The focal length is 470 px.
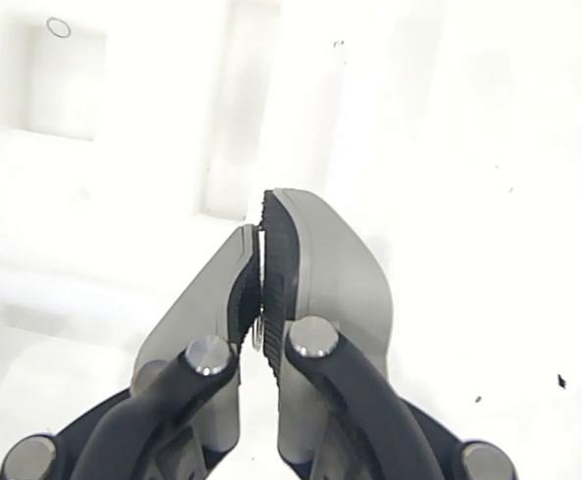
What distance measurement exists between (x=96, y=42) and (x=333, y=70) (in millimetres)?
105

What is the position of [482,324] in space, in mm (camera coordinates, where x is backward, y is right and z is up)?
(-239, 95, -43)

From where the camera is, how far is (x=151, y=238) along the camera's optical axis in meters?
0.209

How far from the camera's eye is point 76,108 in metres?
0.205

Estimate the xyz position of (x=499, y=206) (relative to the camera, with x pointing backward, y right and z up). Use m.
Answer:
(-0.229, 0.100, 0.016)

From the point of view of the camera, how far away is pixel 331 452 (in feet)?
0.272

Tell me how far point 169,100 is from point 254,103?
0.037 m

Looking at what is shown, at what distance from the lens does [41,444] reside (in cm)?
7.3

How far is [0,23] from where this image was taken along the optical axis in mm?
198

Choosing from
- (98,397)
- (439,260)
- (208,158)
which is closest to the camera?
(208,158)

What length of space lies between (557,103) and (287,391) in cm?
20.5

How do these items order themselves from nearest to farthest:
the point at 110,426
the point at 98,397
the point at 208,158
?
the point at 110,426 → the point at 208,158 → the point at 98,397

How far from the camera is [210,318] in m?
0.094

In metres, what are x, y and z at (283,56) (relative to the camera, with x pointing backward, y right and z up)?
(-0.196, -0.005, 0.078)

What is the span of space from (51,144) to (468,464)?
20.7 centimetres

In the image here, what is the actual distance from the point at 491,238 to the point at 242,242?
0.159m

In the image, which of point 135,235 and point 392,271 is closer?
point 135,235

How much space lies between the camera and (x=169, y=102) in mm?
202

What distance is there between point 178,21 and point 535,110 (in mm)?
170

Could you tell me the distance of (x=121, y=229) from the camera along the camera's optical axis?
0.209 m

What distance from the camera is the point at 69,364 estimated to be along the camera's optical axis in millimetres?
253

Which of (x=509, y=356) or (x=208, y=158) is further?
(x=509, y=356)

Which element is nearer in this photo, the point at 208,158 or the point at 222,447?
the point at 222,447
